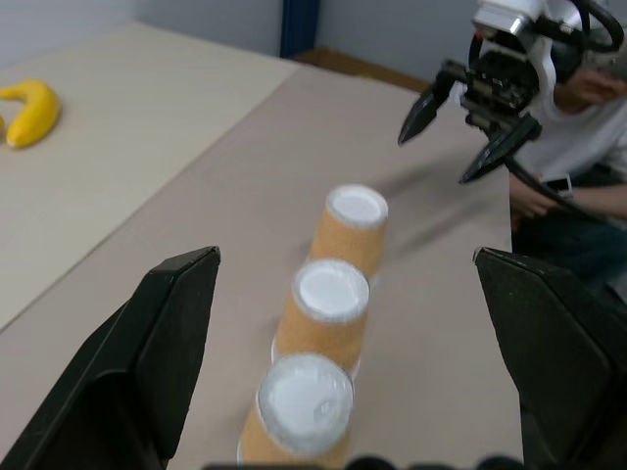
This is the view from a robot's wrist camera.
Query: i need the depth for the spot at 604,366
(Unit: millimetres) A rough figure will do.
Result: approximately 60 millimetres
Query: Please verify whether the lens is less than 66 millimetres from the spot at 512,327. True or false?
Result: false
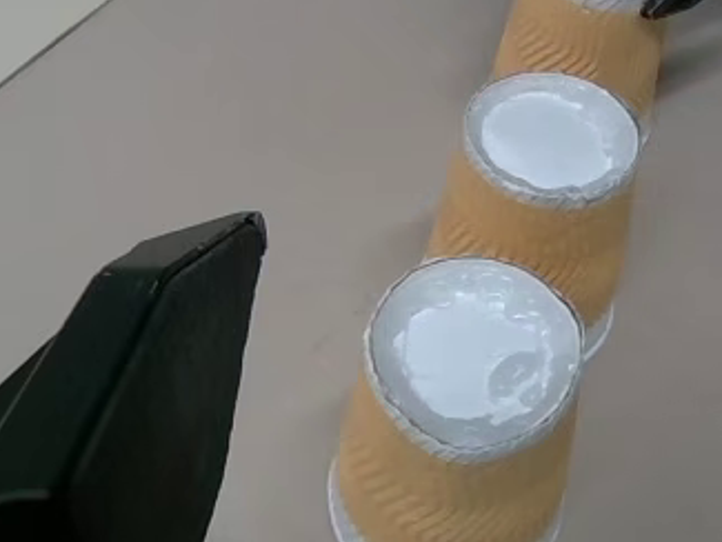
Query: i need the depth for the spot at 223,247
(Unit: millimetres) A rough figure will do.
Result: approximately 94 millimetres
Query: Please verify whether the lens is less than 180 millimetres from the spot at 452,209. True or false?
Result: false
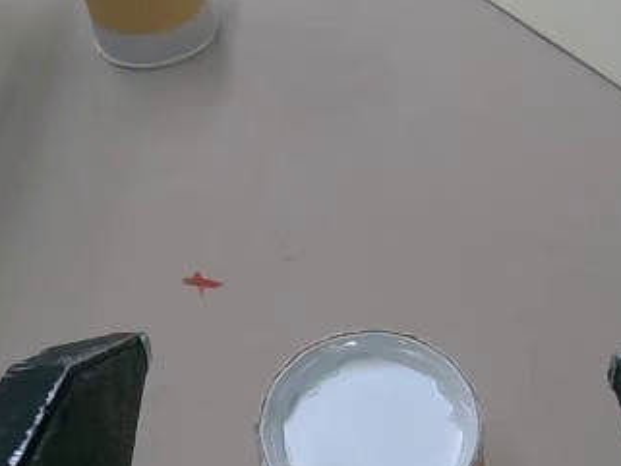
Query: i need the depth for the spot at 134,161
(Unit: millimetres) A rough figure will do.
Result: approximately 361 millimetres
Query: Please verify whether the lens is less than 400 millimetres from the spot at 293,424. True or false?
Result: true
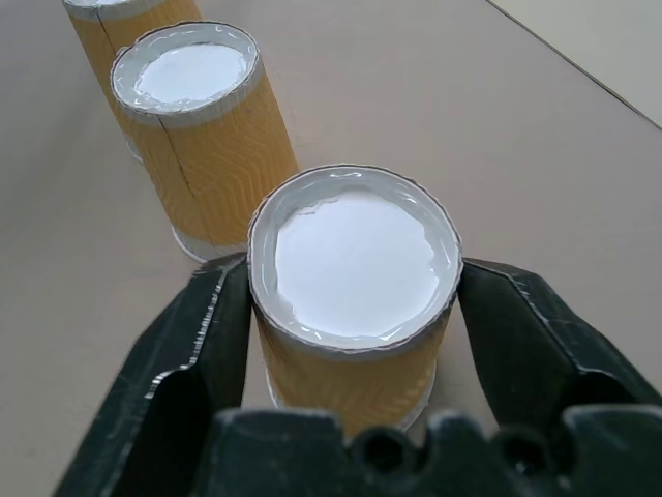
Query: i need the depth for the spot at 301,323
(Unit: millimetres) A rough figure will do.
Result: approximately 86 millimetres
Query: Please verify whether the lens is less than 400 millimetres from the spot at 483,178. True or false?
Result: true
